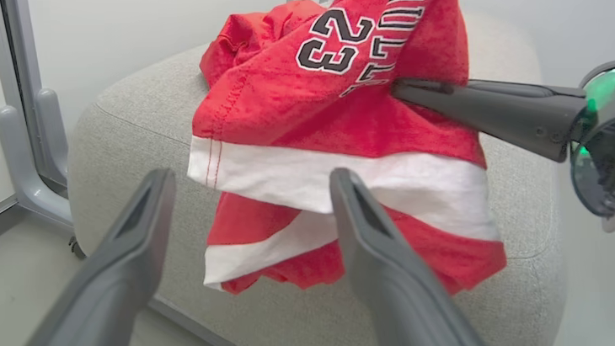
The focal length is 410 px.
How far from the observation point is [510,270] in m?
0.343

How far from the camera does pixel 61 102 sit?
712 mm

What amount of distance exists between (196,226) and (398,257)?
36.8 cm

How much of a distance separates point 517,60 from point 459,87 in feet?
2.278

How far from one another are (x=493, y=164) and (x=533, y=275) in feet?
0.380

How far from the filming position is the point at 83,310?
0.209 ft

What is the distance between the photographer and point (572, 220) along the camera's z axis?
97.4 centimetres

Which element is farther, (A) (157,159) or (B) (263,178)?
(A) (157,159)

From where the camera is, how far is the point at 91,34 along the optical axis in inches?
28.35

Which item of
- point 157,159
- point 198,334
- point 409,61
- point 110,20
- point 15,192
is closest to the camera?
point 409,61

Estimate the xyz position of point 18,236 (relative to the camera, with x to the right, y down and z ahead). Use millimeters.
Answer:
(-526, 119, 698)

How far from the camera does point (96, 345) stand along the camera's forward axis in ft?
0.200

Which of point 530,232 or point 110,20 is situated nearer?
point 530,232

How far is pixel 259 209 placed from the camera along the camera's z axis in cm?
23.9

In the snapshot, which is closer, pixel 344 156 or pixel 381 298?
pixel 381 298

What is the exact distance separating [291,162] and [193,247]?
260mm

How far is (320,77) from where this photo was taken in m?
0.189

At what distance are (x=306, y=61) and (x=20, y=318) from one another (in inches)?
24.88

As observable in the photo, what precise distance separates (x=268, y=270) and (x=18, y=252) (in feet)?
2.087

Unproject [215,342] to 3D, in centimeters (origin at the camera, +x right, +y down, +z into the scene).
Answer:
(-12.1, 22.1, 53.4)

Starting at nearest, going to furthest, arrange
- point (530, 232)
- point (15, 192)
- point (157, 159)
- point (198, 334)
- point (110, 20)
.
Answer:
point (530, 232)
point (157, 159)
point (198, 334)
point (15, 192)
point (110, 20)

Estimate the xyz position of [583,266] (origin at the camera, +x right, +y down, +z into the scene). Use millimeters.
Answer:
(539, 183, 858)

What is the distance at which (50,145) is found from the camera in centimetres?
70.6
